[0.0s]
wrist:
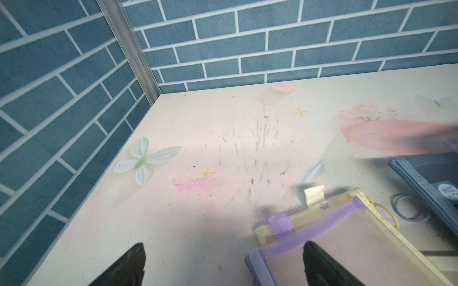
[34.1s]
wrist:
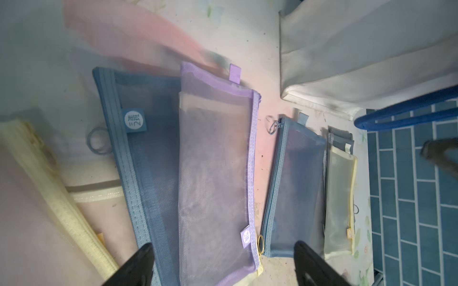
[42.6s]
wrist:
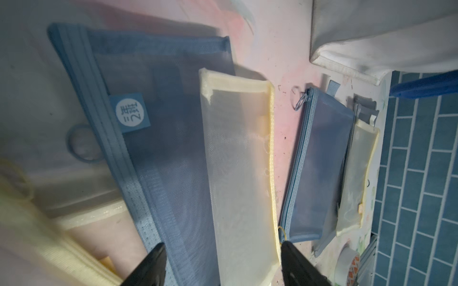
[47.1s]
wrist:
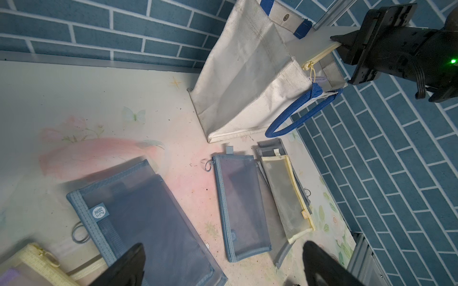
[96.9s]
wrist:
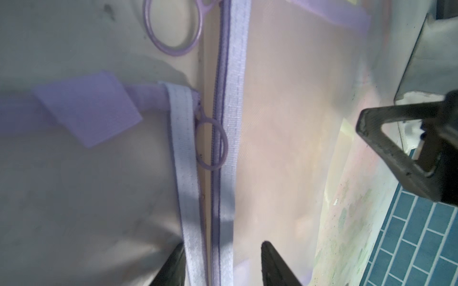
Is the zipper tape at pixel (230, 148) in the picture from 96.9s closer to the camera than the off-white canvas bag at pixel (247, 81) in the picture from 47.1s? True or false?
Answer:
true
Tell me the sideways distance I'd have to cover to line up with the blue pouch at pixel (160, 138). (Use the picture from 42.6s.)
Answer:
left 4.9 centimetres
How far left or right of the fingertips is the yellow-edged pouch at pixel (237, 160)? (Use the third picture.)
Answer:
right 1.5 centimetres
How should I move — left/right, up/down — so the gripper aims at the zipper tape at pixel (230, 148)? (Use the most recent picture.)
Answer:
right 0.3 centimetres, then up 5.0 centimetres
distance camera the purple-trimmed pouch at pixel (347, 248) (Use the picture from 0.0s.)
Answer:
14.8 centimetres
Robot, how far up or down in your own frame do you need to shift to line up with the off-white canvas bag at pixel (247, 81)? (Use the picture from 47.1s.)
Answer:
up 6.4 centimetres
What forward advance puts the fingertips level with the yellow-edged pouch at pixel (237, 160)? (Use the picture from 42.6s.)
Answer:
8.7 centimetres
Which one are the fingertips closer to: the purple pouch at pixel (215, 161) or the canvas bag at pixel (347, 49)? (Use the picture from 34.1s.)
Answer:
the purple pouch
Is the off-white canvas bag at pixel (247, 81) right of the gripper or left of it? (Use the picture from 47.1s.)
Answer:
right
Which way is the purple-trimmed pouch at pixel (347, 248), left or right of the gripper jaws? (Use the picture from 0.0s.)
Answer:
right
